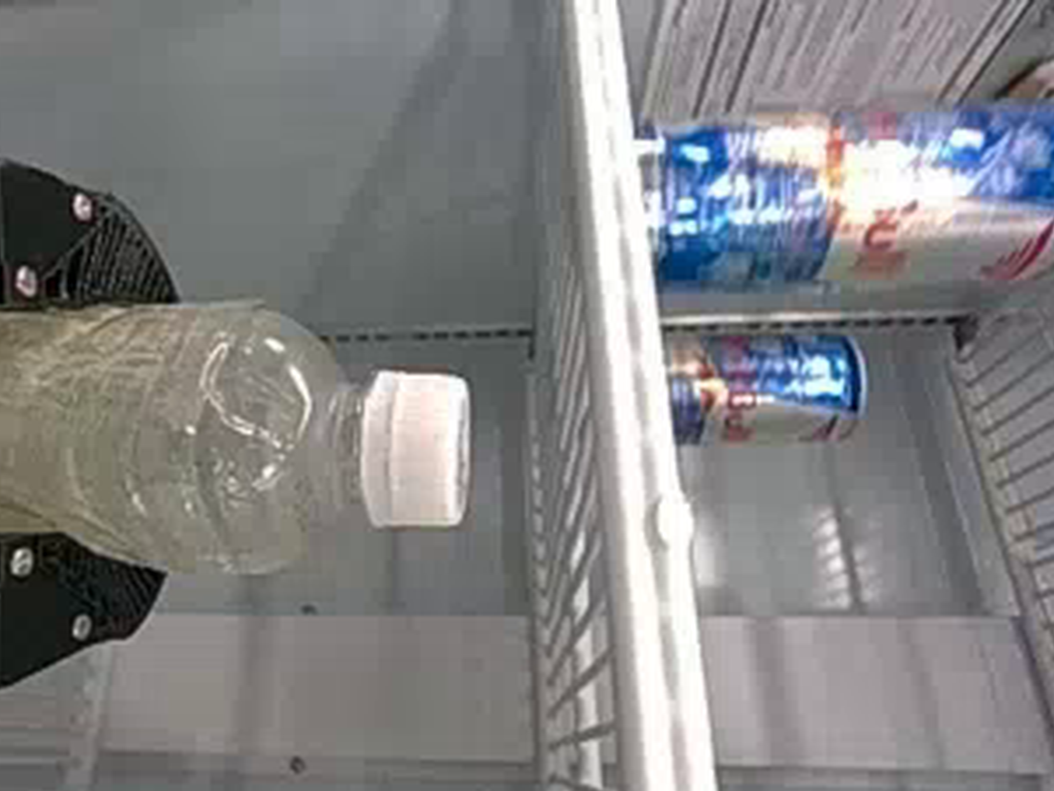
Query: From the camera's view, which of the two is not the leftmost: the bottle near (166, 432) or the cap near (414, 425)?
[1] the bottle
[2] the cap
Result: [2] the cap
Query: If the cap near (414, 425) is to end up where the bottle near (166, 432) is now, must it go right or left in the camera view?
[1] left
[2] right
Result: [1] left
